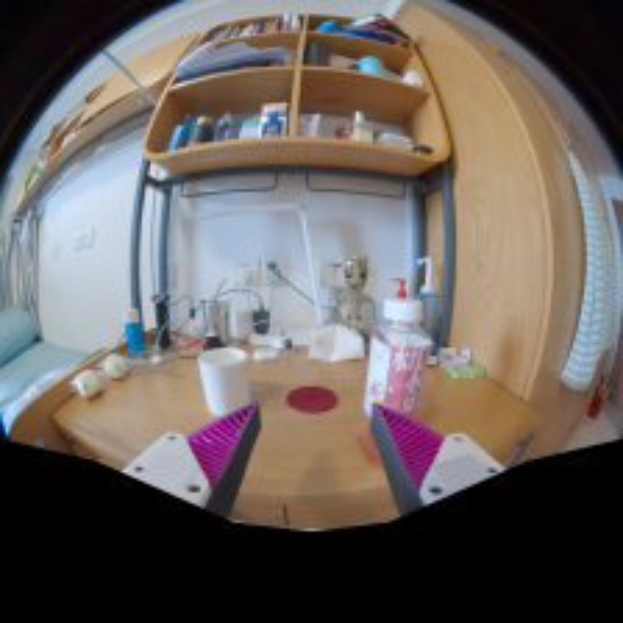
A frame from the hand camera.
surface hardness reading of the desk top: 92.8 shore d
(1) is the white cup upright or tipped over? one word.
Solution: upright
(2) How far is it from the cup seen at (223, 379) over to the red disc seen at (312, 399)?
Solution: That's roughly 0.156 metres.
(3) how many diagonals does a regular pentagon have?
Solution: five diagonals
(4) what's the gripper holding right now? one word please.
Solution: nothing
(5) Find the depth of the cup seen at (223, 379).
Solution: I'd estimate 0.312 metres.
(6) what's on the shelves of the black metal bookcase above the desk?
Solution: the shelves above the desk are actually light wood, not black metal, and they hold books, bottles and other small things.
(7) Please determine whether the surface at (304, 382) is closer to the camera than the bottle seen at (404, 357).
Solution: No.
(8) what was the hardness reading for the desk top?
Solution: the desk top's hardness reading was 92.8 shore d.
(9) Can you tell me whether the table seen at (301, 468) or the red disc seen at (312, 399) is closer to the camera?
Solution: The table is closer.
